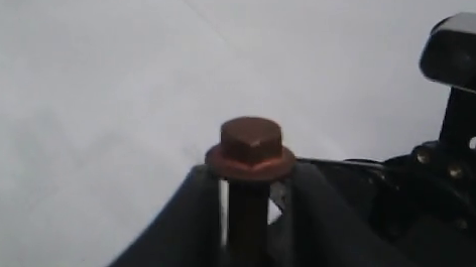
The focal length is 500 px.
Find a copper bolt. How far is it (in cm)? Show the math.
Pixel: (249, 144)
Edge pixels: (226, 251), (260, 118)
Span in pixels = √((260 − 226)² + (251 − 118)²) = 137 px
True span ≈ 3.0 cm
Distance = focal length × true span / span in pixels = 500 × 3.0 / 137 = 10.9 cm
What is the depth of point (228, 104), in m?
0.604
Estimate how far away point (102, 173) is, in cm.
43.5
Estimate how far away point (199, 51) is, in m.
0.645
